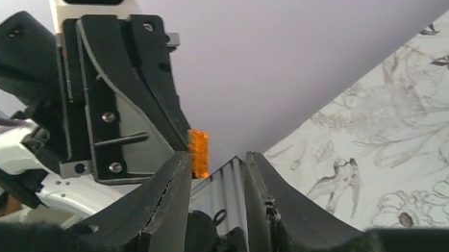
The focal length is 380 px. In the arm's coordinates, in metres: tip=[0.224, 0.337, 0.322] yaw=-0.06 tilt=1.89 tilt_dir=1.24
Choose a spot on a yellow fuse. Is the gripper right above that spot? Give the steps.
Yellow fuse: pixel (198, 138)
Where the gripper would land: below the image
Offset right in the image ≈ -0.001 m
Offset up in the image ≈ 0.010 m
Image right, in the arm's axes = (cos(yaw), sin(yaw)) = (cos(-0.06), sin(-0.06)) = (0.998, -0.060)
Image up, in the arm's axes = (-sin(yaw), cos(yaw)) = (0.060, 0.998)
Move = offset right × image right + offset up × image up = -0.001 × (0.998, -0.060) + 0.010 × (0.060, 0.998) = (0.000, 0.010) m
Target = tip + move = (0.224, 0.337) + (0.000, 0.010) = (0.224, 0.347) m
Distance to move = √(0.000² + 0.010²) = 0.010 m
Lined up (within 0.02 m)? 0.010 < 0.02, so yes
